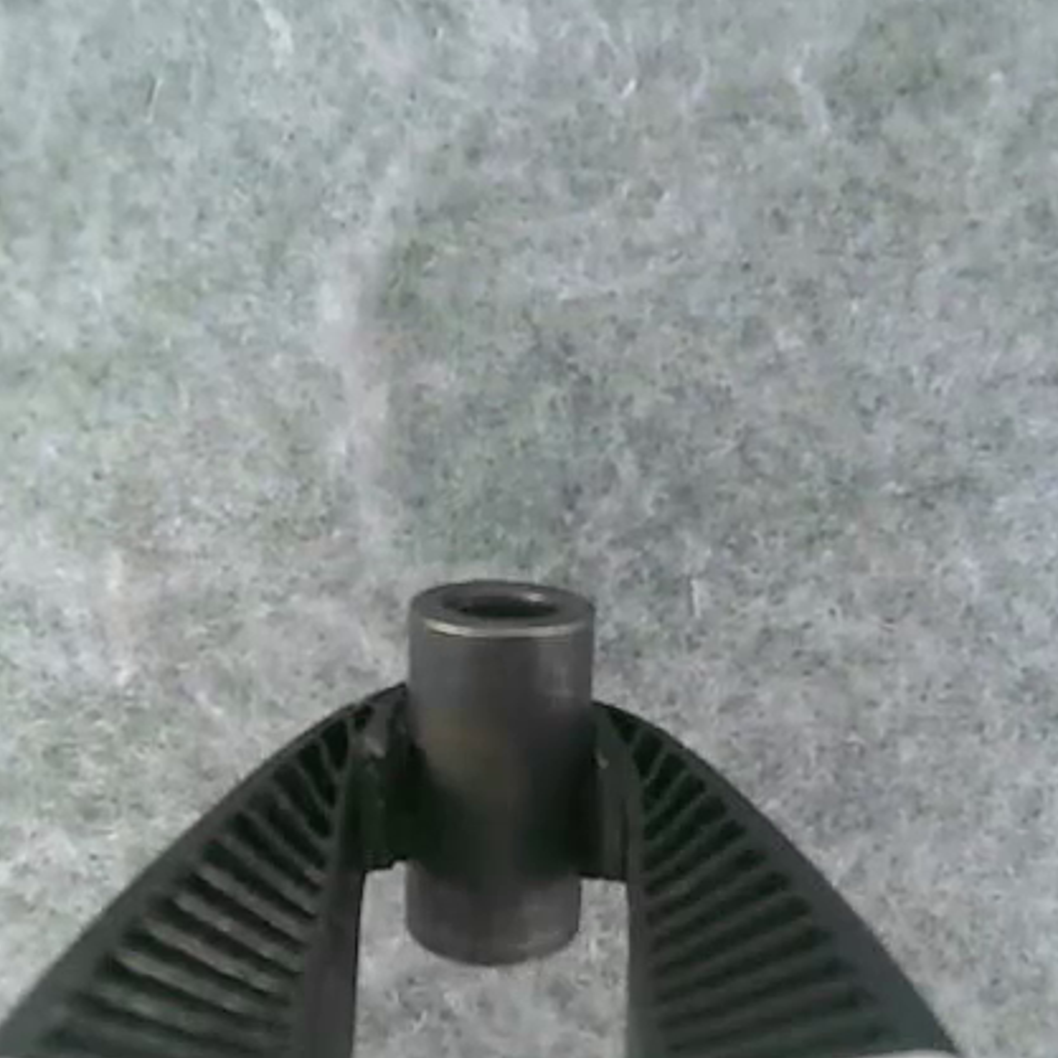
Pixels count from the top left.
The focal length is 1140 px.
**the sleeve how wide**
It's about 0.020 m across.

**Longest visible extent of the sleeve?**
Somewhere around 0.042 m.

